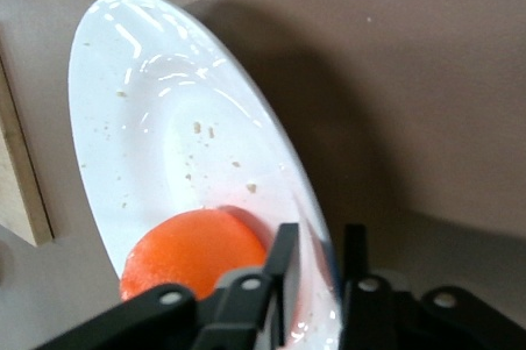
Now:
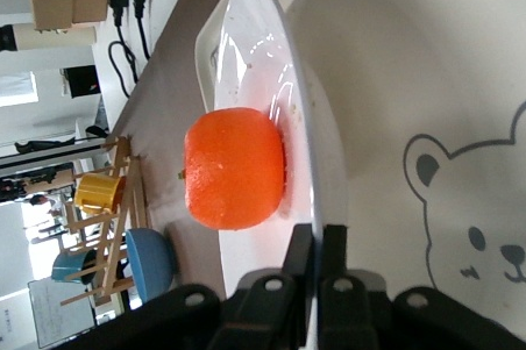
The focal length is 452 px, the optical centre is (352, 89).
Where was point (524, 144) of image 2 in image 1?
out of view
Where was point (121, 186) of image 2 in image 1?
out of view
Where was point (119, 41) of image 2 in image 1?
out of view
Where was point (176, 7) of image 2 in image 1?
out of view
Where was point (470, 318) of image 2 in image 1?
on the gripper
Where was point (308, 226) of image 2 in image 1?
on the gripper
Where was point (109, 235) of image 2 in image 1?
out of view
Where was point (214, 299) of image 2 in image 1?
on the gripper
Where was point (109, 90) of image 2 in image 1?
out of view
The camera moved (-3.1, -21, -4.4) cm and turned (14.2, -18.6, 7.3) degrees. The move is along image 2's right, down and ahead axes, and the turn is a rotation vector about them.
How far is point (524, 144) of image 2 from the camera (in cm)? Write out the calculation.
Match in image 1: out of view, so can't triangulate
Depth by eye: about 17.2 cm
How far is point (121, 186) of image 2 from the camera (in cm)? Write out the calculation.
Match in image 1: out of view, so can't triangulate
Depth by eye: about 88.0 cm
